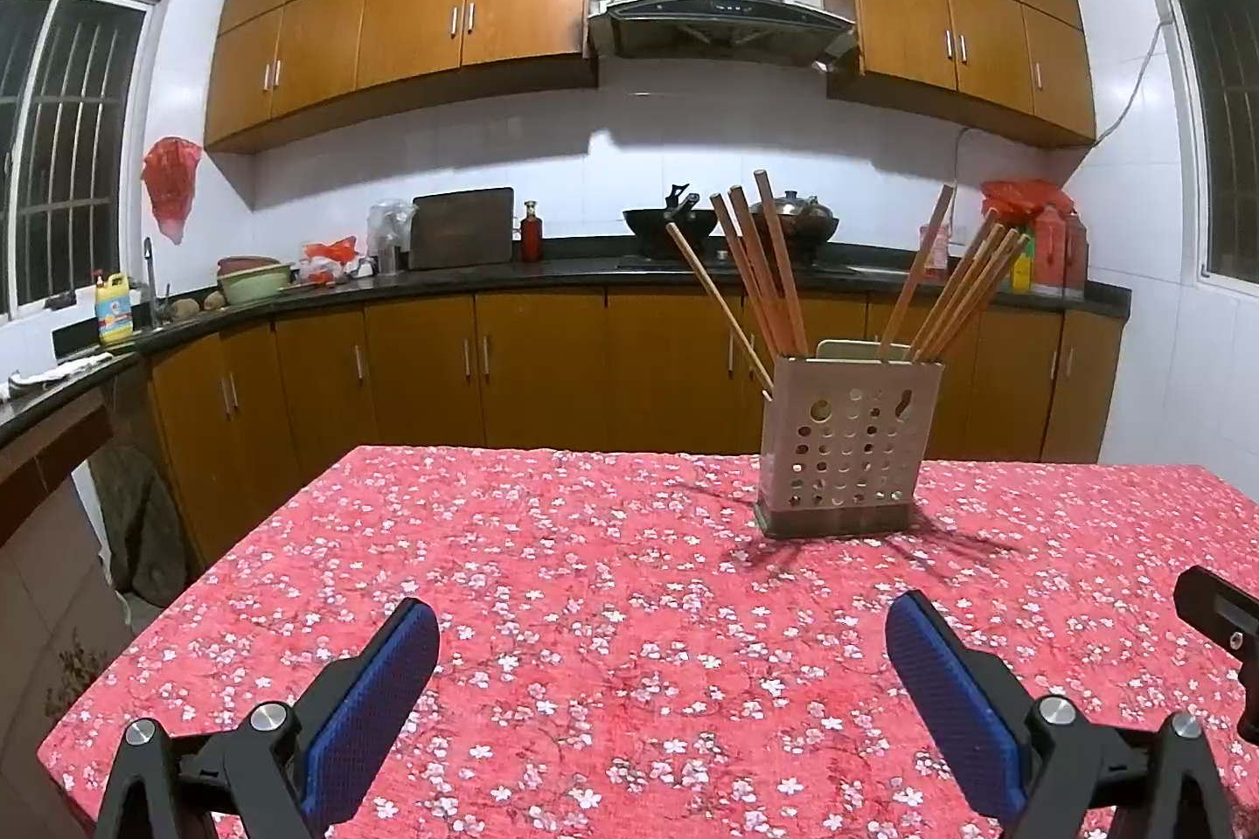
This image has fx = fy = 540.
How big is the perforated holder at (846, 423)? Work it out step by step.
True size: about 16.1 cm
Edge pixels: (823, 535), (864, 341)
Apparent size = sqrt((864 - 823)^2 + (535 - 341)^2) = 198 px
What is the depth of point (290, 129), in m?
1.526
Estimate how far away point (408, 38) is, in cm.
129.0
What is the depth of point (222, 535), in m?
1.197
